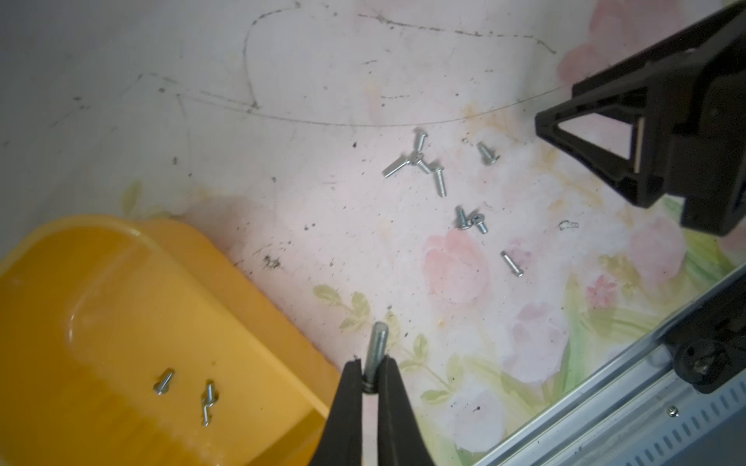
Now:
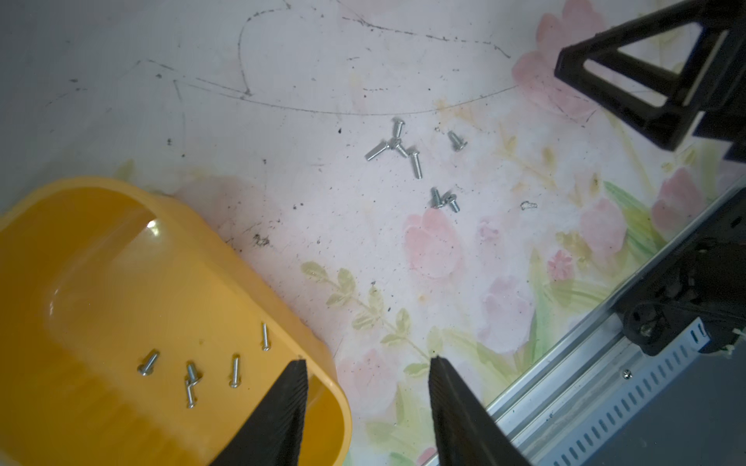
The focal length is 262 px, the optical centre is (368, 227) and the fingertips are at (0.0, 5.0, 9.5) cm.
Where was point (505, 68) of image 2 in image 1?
[549, 67]
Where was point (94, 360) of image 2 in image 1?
[114, 377]
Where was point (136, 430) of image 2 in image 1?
[156, 443]
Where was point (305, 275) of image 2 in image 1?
[317, 298]
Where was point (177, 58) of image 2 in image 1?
[179, 70]
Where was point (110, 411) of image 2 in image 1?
[131, 424]
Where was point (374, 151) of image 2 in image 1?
[392, 167]
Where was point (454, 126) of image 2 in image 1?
[485, 136]
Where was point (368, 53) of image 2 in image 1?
[388, 55]
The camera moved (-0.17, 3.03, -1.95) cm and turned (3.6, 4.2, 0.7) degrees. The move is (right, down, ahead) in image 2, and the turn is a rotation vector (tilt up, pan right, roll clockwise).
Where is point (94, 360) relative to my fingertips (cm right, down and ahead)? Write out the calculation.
Match in image 1: (114, 377)
Lens distortion: small
Corrected for the turn = (114, 377) rotated by (-3.6, -4.2, -0.7) degrees = (64, 417)
Disparity in y = 417 - 360 = 57 px
Pixels from centre = 417 - 227 = 190 px
Depth = (focal length * move down - pixels from centre * move ahead) / disparity = (262 * 3.03 - 190 * (-1.95)) / 57 = (793.86 - (-370.5)) / 57 = 1164.36 / 57 = 20.4 cm
Right of the camera ~ -21.4 cm
Down from the camera ~ 9.7 cm
From the fingertips = (right, down, depth) - fingertips = (-21.4, 9.7, 20.4) - (0.0, 5.0, 9.5) = (-21.4, 4.7, 10.9) cm
Would the fingertips close on that exact spot? no
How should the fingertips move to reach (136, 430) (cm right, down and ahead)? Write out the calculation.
Match in image 1: (156, 443)
Lens distortion: small
Corrected for the turn = (156, 443) rotated by (-3.6, -4.2, -0.7) degrees = (111, 492)
Disparity in y = 492 - 430 = 62 px
Pixels from centre = 492 - 227 = 265 px
Depth = (focal length * move down - pixels from centre * move ahead) / disparity = (262 * 3.03 - 265 * (-1.95)) / 62 = (793.86 - (-516.75)) / 62 = 1310.61 / 62 = 21.1 cm
Right of the camera ~ -18.8 cm
Down from the camera ~ 15.4 cm
From the fingertips = (right, down, depth) - fingertips = (-18.8, 15.4, 21.1) - (0.0, 5.0, 9.5) = (-18.8, 10.4, 11.6) cm
Would the fingertips close on that exact spot? no
